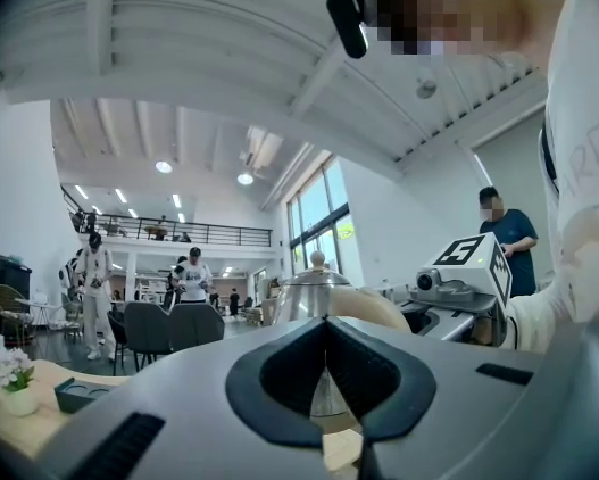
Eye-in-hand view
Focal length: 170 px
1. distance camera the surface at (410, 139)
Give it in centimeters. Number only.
201.9
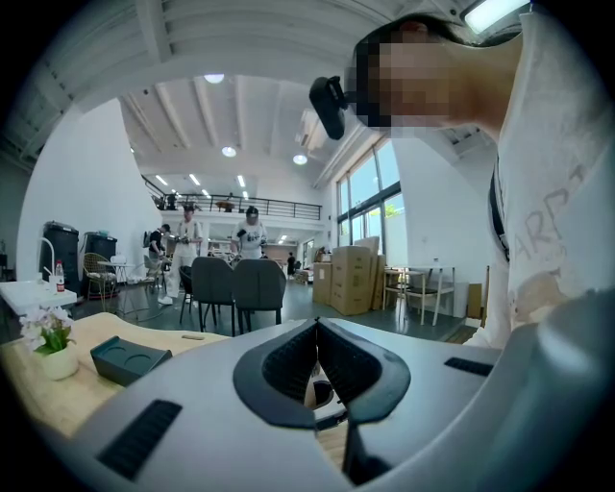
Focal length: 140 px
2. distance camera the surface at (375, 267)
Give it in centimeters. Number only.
247.5
